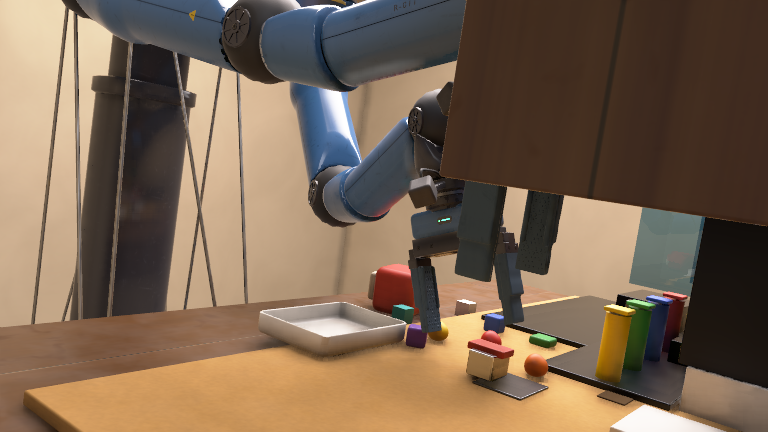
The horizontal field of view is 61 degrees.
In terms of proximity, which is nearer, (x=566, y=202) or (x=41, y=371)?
(x=41, y=371)

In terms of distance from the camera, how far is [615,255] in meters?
2.362

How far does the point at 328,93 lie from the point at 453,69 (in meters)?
1.778

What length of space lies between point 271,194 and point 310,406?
2.241 meters

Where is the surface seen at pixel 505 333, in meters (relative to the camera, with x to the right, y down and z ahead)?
(0.172, 0.166, 0.928)

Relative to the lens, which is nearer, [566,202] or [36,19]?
[36,19]

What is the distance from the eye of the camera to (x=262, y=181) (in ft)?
8.829

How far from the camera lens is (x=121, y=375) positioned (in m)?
0.558

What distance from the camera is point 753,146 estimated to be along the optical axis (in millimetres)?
248

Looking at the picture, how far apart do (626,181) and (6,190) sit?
204.9cm

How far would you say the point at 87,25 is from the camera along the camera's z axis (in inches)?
80.04

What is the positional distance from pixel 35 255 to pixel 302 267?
3.863 feet

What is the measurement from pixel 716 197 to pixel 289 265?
270.2 centimetres

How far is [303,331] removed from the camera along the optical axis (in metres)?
0.702

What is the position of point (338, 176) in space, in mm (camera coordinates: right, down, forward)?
(-66, -57, 950)

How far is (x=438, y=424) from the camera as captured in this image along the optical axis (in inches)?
21.84

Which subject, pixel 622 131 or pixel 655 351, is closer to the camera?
pixel 622 131

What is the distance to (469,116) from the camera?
32.5cm

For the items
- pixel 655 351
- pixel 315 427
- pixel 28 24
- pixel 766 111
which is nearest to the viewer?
pixel 766 111

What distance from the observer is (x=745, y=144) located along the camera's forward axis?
250 mm

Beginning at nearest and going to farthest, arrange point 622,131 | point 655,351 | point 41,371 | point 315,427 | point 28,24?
point 622,131, point 315,427, point 41,371, point 655,351, point 28,24

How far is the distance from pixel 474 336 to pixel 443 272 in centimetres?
193.0

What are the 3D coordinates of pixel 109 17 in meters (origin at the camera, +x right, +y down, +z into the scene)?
(-0.341, -0.246, 0.814)
